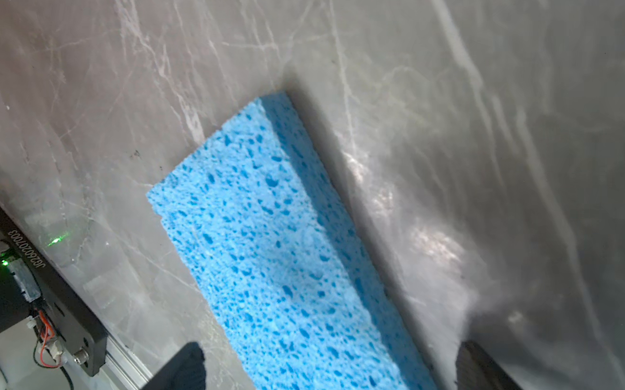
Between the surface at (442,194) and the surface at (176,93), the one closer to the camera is the surface at (442,194).
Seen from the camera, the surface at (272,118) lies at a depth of 9.2 cm.
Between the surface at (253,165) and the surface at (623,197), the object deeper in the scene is the surface at (253,165).
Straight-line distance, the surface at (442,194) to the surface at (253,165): 5.6 cm.
